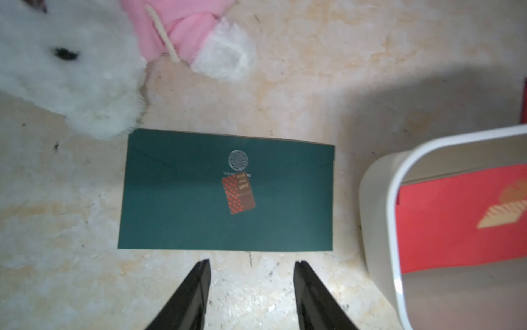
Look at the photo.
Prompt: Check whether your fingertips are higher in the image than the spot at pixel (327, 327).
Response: yes

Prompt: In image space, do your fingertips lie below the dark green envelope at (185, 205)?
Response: yes

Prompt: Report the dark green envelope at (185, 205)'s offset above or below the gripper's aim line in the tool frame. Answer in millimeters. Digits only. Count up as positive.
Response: -31

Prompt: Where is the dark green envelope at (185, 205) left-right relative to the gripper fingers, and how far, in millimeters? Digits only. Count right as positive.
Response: -72

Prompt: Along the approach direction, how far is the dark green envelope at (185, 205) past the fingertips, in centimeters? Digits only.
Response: 8.8

